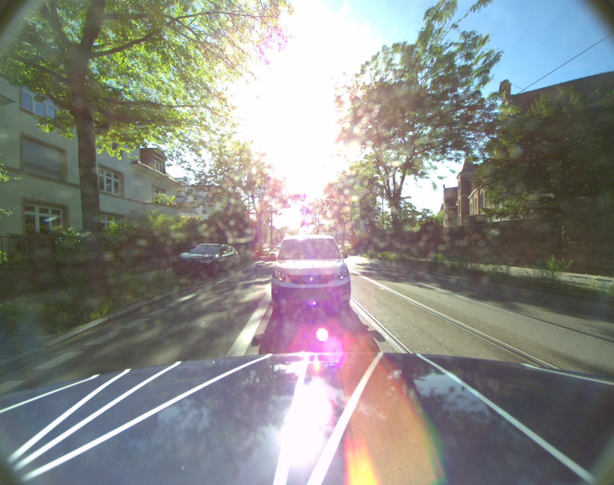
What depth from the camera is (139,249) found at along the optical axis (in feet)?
40.0

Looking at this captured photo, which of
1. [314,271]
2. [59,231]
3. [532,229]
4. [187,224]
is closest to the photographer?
[314,271]

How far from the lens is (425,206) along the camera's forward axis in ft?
252

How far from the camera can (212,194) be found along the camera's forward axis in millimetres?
16369

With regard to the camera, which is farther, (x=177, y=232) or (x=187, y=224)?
(x=187, y=224)

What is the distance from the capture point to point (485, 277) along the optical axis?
8463mm

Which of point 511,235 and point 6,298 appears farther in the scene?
point 511,235

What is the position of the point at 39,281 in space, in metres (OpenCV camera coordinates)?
(-8.55, 1.17, 6.85)

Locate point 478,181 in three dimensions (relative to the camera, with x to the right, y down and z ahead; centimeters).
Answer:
(1227, -458, 1550)

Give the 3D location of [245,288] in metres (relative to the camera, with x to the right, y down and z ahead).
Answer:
(-2.41, 1.66, 8.31)

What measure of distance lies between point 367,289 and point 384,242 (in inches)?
763

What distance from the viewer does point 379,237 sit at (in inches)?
1079

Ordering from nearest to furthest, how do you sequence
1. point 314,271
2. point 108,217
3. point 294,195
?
point 314,271
point 108,217
point 294,195

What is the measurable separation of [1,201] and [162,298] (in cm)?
1044

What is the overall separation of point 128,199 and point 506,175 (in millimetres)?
26434

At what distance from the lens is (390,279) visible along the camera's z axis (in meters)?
9.61

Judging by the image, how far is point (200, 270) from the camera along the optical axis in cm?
952

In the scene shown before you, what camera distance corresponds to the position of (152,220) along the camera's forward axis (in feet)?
57.3

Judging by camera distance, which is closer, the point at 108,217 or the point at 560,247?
the point at 560,247

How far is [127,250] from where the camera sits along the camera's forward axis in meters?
10.4

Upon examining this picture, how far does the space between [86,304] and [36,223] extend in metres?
14.1

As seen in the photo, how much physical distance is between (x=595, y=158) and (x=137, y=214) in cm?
2823

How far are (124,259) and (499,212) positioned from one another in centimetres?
2400
